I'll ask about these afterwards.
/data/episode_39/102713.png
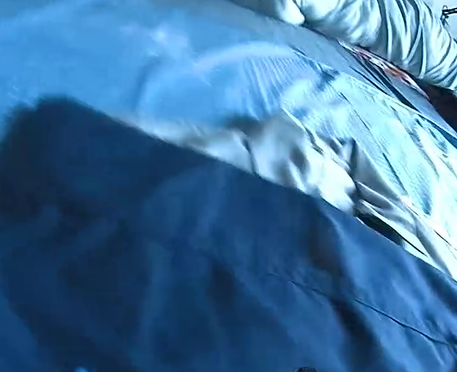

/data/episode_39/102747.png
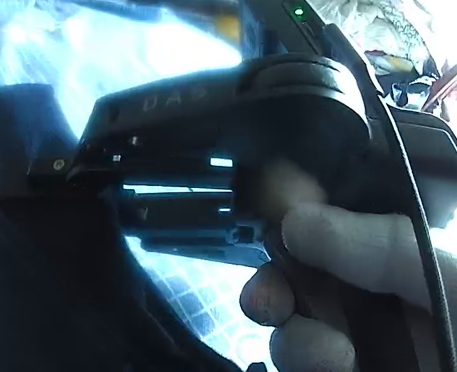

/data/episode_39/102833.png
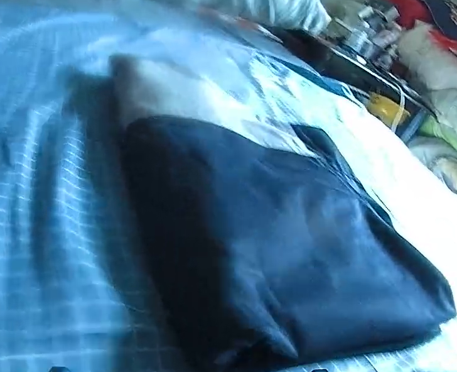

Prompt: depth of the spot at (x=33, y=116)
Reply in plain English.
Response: The camera sees the spot at (x=33, y=116) at a depth of 32.8cm.

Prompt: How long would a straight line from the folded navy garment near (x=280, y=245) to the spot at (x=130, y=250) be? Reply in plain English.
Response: Between the folded navy garment near (x=280, y=245) and the spot at (x=130, y=250), the distance is 10.0cm.

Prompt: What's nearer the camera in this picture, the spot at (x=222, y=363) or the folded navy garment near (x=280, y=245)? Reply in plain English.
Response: Of the spot at (x=222, y=363) and the folded navy garment near (x=280, y=245), the one in front from the camera's view is the spot at (x=222, y=363).

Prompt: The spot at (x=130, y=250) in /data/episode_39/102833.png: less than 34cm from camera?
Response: Yes

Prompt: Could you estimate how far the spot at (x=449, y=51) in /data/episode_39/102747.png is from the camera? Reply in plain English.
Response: The z-distance from the camera to the spot at (x=449, y=51) in /data/episode_39/102747.png is 136.5cm.

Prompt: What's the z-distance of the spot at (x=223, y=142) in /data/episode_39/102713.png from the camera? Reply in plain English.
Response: Seen from the camera, the spot at (x=223, y=142) in /data/episode_39/102713.png lies at a depth of 39.5cm.

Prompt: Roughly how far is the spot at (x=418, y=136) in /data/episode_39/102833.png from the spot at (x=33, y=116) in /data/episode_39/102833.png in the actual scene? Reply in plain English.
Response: Taking depth into account, the spot at (x=418, y=136) in /data/episode_39/102833.png and the spot at (x=33, y=116) in /data/episode_39/102833.png are 179.3cm apart.

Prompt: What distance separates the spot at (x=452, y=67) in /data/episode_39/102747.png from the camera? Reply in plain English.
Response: Judging by eye, the spot at (x=452, y=67) in /data/episode_39/102747.png is 135.6cm from the camera.

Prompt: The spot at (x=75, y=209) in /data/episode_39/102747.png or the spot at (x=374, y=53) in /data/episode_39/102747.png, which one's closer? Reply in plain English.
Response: Comparing how far the spot at (x=374, y=53) in /data/episode_39/102747.png and the spot at (x=75, y=209) in /data/episode_39/102747.png are from the camera, the nearer is the spot at (x=75, y=209) in /data/episode_39/102747.png.

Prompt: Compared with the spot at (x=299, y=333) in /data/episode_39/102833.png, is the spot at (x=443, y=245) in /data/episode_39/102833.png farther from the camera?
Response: Yes

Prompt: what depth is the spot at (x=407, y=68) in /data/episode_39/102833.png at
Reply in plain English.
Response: From where the picture was taken, the spot at (x=407, y=68) in /data/episode_39/102833.png is about 178.5cm away.

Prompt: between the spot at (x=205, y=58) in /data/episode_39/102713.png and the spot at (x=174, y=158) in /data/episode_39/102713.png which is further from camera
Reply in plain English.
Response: Checking the spot at (x=205, y=58) in /data/episode_39/102713.png against the spot at (x=174, y=158) in /data/episode_39/102713.png, the farther from the camera turns out to be the spot at (x=205, y=58) in /data/episode_39/102713.png.

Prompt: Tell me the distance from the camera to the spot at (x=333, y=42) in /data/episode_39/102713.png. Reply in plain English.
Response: The spot at (x=333, y=42) in /data/episode_39/102713.png is at a depth of 124.5cm.

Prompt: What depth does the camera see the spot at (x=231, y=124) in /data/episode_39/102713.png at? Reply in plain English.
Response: Measured from the camera, the spot at (x=231, y=124) in /data/episode_39/102713.png is 45.1cm away.

